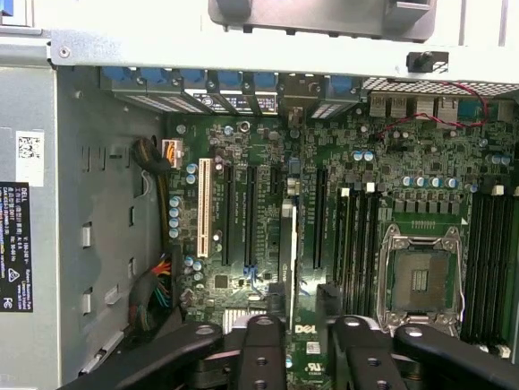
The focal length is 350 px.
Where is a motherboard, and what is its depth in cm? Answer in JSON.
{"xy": [354, 202], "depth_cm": 31.1}
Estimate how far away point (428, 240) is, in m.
0.319
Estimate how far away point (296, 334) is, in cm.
32.6
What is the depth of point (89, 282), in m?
0.201
